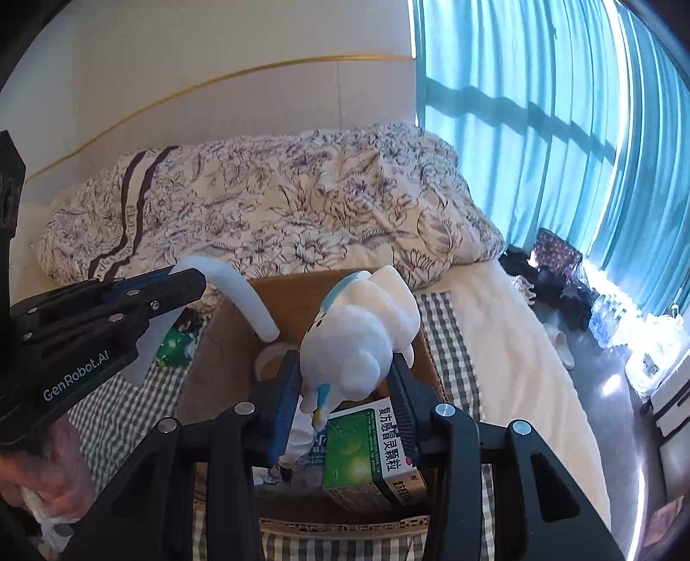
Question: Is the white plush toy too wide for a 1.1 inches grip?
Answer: Yes.

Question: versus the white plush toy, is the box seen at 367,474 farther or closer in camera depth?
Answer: Farther.

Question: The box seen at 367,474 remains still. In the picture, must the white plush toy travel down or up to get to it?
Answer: Down.

